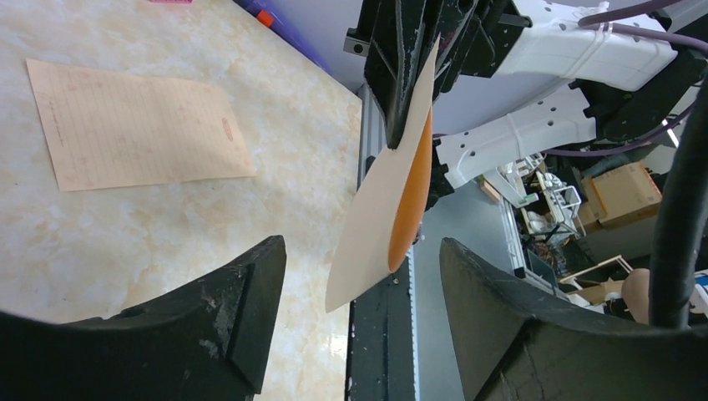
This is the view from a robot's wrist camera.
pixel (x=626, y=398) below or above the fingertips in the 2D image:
Below.
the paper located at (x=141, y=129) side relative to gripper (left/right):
Left.
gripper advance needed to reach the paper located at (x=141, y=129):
23.1 centimetres.
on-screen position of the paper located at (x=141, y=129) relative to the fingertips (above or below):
Above.
